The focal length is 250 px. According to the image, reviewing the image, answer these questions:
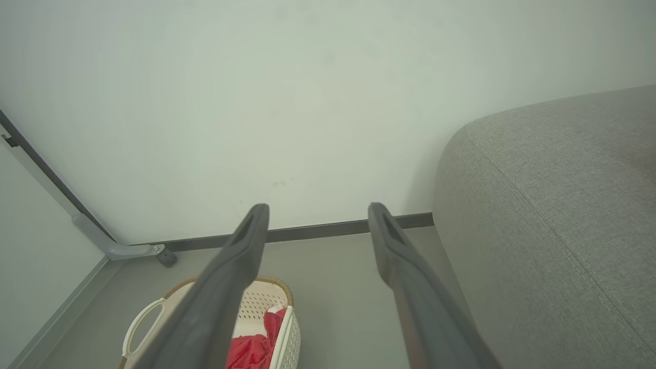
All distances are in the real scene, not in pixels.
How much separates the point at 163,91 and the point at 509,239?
0.679 metres

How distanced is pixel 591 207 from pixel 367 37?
1.346ft

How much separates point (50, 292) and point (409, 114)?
41.05 inches

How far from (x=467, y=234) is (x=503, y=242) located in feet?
0.279

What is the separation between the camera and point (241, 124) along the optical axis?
0.567m

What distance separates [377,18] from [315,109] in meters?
0.194

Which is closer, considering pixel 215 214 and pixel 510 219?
pixel 510 219

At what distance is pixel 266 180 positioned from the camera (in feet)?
2.150

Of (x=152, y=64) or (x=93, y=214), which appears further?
(x=93, y=214)

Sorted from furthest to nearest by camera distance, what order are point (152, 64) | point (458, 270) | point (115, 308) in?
point (115, 308) → point (152, 64) → point (458, 270)

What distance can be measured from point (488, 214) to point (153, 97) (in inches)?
26.81

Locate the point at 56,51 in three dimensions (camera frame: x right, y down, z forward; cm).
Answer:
(-58.3, -32.7, 49.7)

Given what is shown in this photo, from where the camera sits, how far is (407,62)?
45.9 cm

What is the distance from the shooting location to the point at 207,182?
2.223 ft

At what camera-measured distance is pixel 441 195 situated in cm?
49.2

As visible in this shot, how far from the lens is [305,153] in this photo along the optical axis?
0.596 m

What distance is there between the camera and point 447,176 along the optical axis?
0.445m

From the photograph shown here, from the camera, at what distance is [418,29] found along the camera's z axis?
42.5cm

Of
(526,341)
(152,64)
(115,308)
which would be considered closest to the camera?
(526,341)

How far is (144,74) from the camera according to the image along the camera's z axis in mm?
517

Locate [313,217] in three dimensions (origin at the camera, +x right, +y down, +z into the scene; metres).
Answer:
(-0.040, 0.037, 0.718)

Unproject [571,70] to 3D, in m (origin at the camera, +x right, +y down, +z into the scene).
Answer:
(0.440, -0.240, 0.429)

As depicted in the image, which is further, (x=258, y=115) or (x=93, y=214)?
(x=93, y=214)
